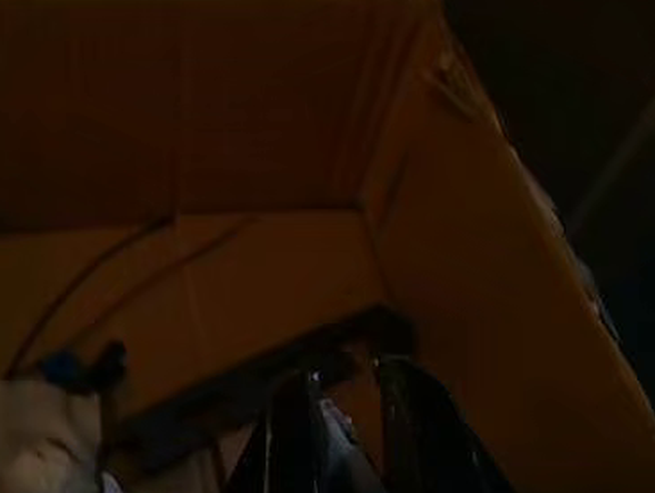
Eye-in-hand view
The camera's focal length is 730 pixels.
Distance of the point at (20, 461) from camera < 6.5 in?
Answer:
No
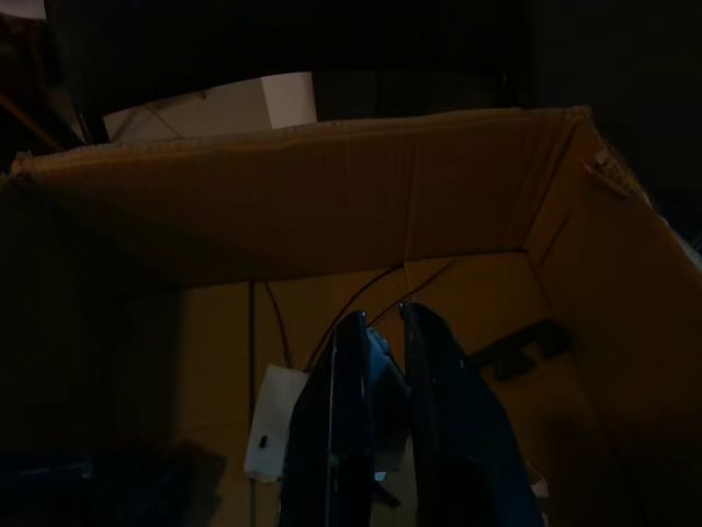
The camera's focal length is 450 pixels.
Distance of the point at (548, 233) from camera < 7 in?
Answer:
No
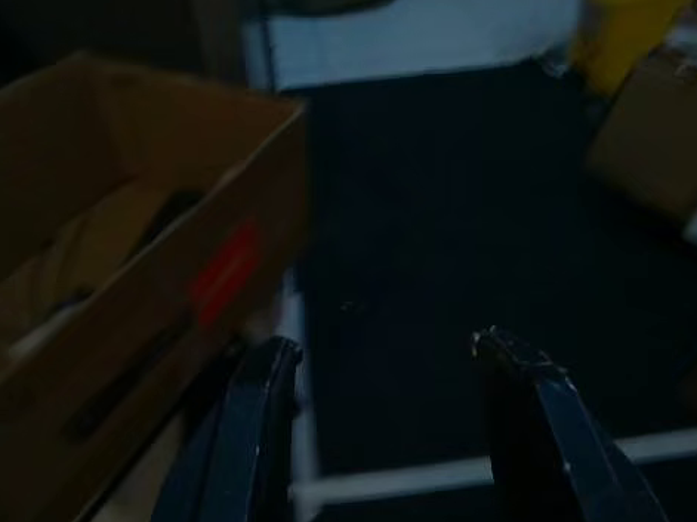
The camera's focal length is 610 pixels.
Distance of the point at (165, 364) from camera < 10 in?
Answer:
No
